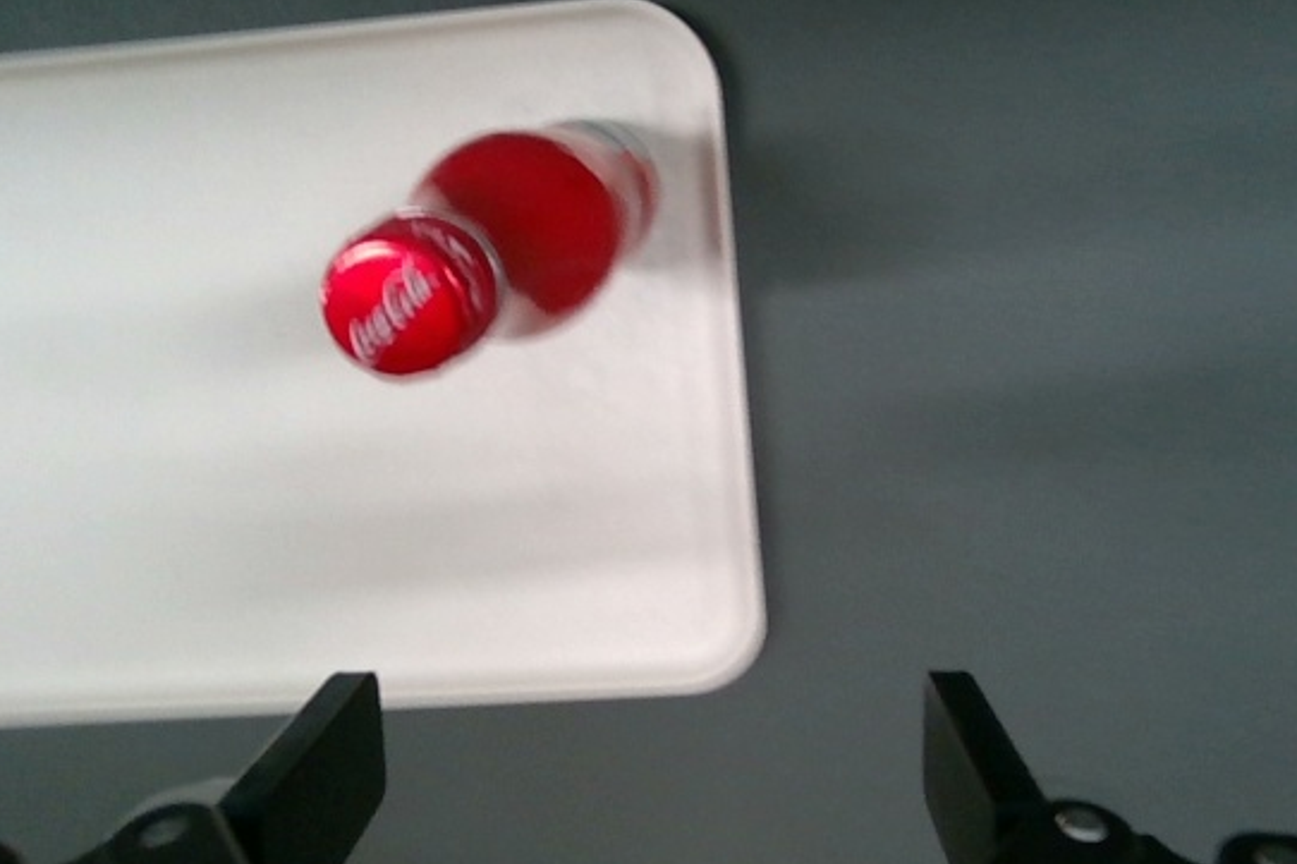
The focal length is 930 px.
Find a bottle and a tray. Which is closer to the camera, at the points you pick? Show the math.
Bottle: pixel (537, 218), depth ≈ 20.7 cm
Tray: pixel (211, 515), depth ≈ 37.1 cm
Comparison: 20.7 < 37.1
Answer: bottle
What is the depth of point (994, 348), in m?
0.341
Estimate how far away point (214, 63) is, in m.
0.318
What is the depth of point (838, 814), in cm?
40.7
